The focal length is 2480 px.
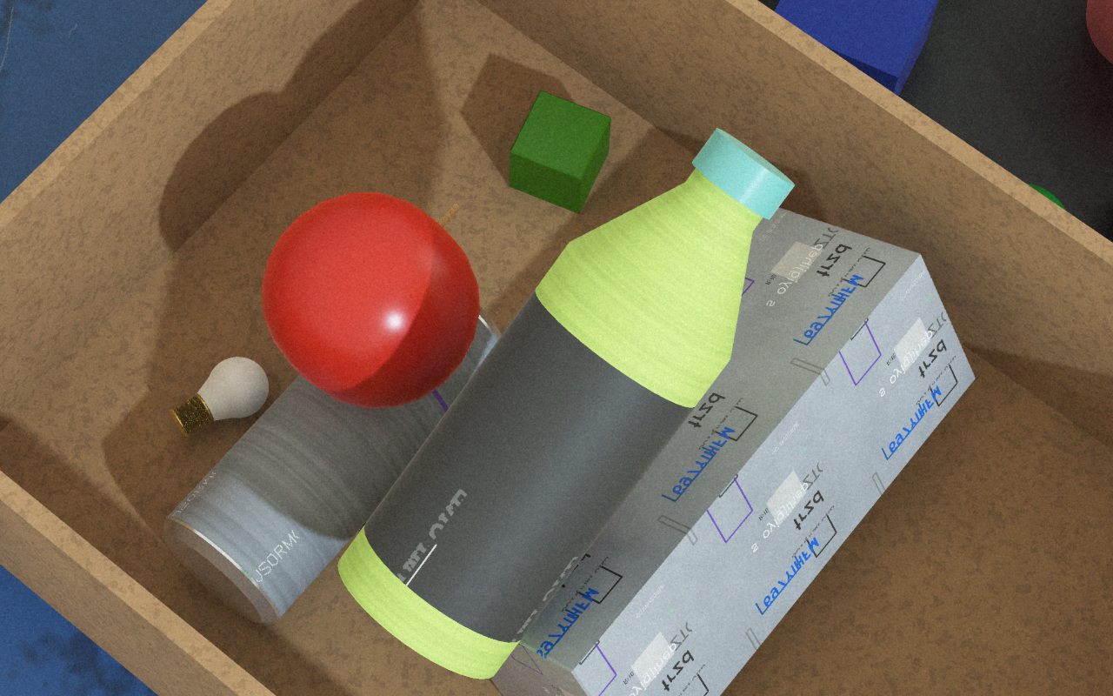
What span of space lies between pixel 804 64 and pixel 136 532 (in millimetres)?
294

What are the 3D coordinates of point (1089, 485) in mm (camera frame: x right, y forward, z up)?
(197, 917, -51)

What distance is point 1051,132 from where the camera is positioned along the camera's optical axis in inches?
38.47

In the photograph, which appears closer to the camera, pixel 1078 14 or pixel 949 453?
pixel 949 453

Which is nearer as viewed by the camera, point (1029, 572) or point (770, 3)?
point (1029, 572)

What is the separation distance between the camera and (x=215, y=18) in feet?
2.81

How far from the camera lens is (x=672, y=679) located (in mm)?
822

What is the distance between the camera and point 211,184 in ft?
3.08

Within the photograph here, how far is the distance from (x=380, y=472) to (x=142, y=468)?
0.328 ft

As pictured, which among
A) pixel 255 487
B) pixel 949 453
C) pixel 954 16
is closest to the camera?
pixel 255 487

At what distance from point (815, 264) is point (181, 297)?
24.5 centimetres

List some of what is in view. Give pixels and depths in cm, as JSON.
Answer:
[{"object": "bulb", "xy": [224, 395], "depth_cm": 90.4}, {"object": "can", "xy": [302, 488], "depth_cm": 85.6}]

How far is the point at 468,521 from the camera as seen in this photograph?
760 millimetres

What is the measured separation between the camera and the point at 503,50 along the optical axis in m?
0.99

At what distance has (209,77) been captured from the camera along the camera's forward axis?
2.890ft

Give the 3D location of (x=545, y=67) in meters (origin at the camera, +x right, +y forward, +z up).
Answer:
(-0.004, 0.985, 0.112)

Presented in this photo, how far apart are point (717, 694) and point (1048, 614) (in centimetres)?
13.6

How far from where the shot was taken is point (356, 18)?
3.134 ft
